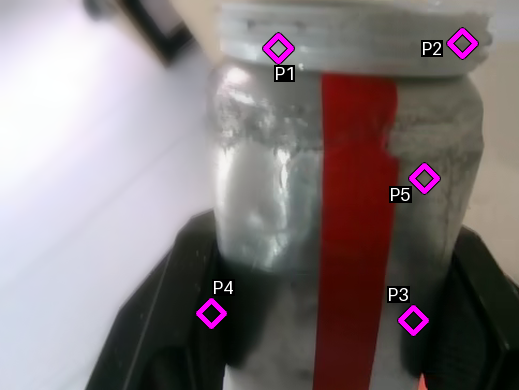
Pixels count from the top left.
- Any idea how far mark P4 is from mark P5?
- roughly 3.9 cm
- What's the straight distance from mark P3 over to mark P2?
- roughly 4.4 cm
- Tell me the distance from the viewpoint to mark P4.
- roughly 6.9 cm
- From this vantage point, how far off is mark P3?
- roughly 6.9 cm
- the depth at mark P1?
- roughly 6.0 cm
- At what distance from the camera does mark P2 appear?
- roughly 6.0 cm
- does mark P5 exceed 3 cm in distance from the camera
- yes
